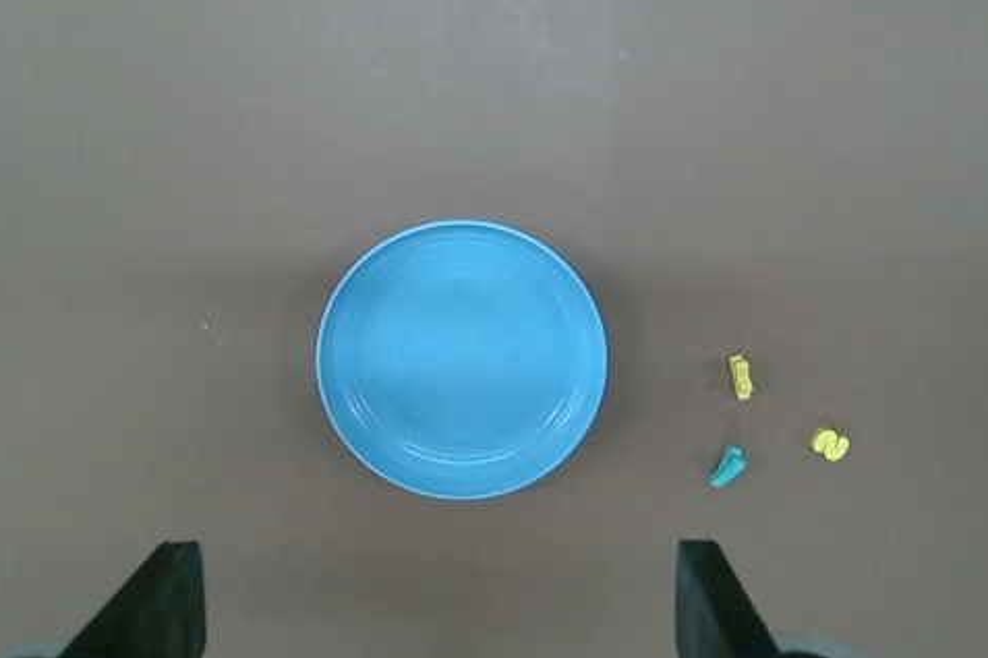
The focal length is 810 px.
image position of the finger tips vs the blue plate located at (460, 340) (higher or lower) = lower
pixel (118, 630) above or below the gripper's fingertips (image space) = below
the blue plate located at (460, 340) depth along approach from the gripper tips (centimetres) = 40.2
